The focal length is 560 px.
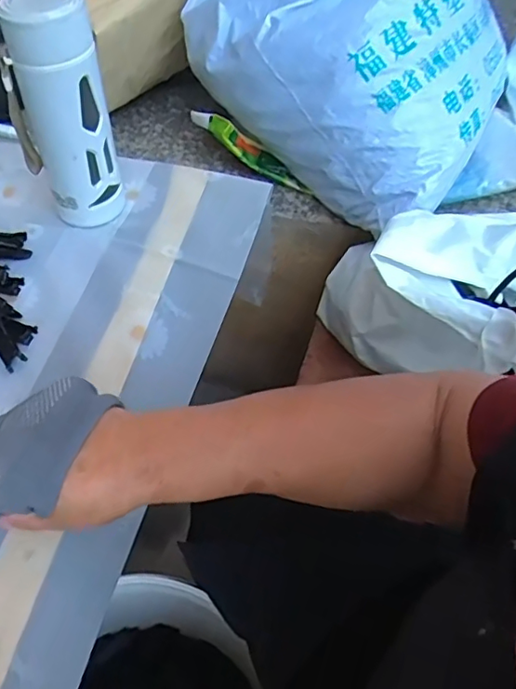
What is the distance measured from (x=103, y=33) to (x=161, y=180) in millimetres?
199

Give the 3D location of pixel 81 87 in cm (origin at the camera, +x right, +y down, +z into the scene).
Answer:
(-14.6, -21.2, 43.4)

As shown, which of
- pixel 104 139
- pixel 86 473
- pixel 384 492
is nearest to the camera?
pixel 86 473

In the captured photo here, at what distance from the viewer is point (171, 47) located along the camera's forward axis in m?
0.750

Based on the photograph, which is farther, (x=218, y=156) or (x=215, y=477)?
(x=218, y=156)

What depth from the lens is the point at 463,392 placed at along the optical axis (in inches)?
14.96

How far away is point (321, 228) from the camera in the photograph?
0.707 metres

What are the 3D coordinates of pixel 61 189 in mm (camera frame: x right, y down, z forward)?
(-190, -149, 512)

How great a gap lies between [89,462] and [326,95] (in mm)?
465

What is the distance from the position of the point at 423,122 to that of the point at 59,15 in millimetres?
388

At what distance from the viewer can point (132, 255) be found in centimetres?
52.5

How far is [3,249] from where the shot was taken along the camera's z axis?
1.673ft

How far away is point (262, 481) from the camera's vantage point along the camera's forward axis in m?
0.360

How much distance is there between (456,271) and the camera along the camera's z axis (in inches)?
20.82

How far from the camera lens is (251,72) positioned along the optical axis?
626 millimetres

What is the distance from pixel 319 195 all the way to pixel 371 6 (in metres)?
0.208

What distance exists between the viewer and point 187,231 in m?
0.546

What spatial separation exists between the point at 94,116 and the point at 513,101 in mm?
572

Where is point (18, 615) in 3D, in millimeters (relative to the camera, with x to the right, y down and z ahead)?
(-152, 169, 351)

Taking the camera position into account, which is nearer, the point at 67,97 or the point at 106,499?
the point at 106,499

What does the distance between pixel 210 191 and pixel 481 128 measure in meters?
0.317

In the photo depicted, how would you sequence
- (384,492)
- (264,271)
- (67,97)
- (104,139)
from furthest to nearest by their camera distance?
(264,271) → (104,139) → (67,97) → (384,492)

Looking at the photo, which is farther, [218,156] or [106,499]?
[218,156]
